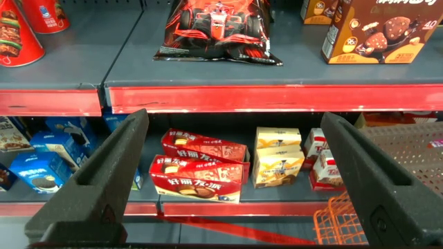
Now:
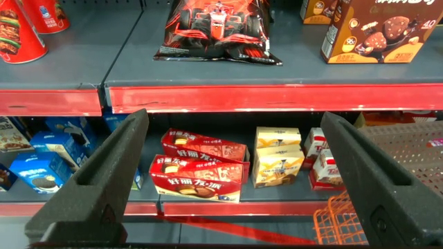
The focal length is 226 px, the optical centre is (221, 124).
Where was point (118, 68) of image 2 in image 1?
[118, 68]
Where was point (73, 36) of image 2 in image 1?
[73, 36]
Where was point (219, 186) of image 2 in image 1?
[219, 186]
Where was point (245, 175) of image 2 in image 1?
[245, 175]
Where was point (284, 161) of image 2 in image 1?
[284, 161]
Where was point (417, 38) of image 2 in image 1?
[418, 38]
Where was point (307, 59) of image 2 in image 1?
[308, 60]
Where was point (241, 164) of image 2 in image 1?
[242, 165]
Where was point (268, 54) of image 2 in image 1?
[268, 55]
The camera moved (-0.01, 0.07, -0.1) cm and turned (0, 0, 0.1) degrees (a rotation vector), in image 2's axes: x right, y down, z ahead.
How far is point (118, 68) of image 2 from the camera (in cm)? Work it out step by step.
Match in image 1: (118, 68)
Lens distortion: small
Without the rotation = (118, 68) rotated by (0, 0, -0.1) degrees = (118, 68)
Parallax in x = 118 − 118 = 0 px, too small to triangulate
Depth by eye ≈ 36.9 cm
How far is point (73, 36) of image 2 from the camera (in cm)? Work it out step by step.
Match in image 1: (73, 36)
Lens distortion: small
Without the rotation = (73, 36) rotated by (0, 0, -0.1) degrees = (73, 36)
Parallax in x = 73 − 73 = 0 px, too small to triangulate
Depth by eye ≈ 44.2 cm
